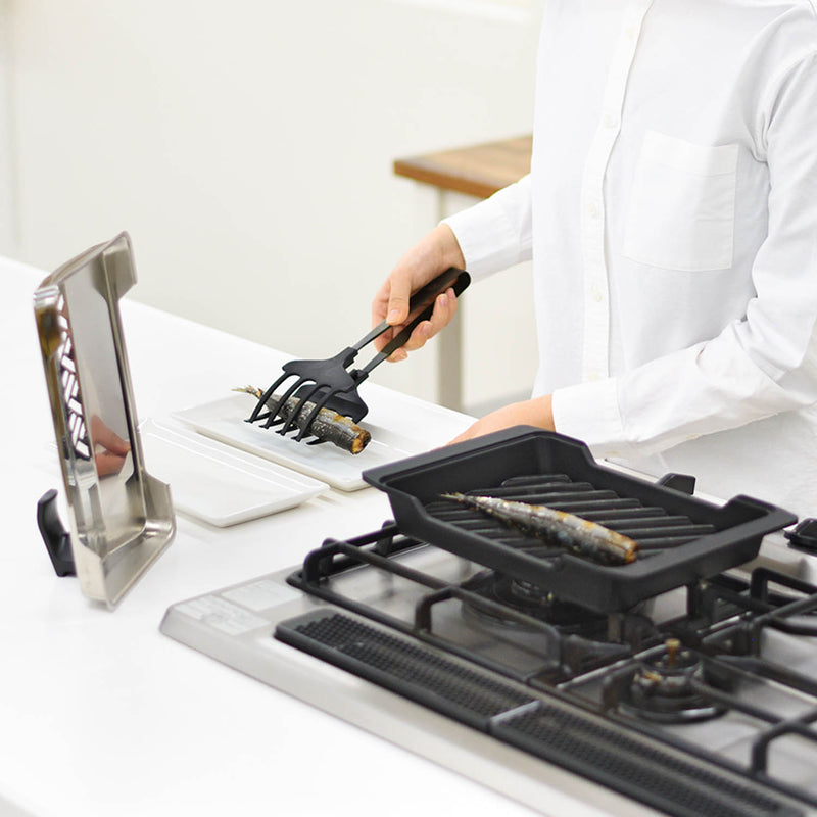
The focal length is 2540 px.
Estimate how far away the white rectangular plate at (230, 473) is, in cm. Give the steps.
Edge pixels: (141, 424), (316, 497)
Physical span ≈ 18.1 cm
Span in the image = √((316 - 141)² + (497 - 424)²) = 190 px
Distance = focal length × physical span / span in the image = 2540 × 18.1 / 190 = 242.0 cm
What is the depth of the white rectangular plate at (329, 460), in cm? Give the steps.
Edge pixels: (174, 416), (463, 425)
Physical span ≈ 29.2 cm
Span in the image = √((463 - 174)² + (425 - 416)²) = 289 px
Distance = focal length × physical span / span in the image = 2540 × 29.2 / 289 = 256.6 cm
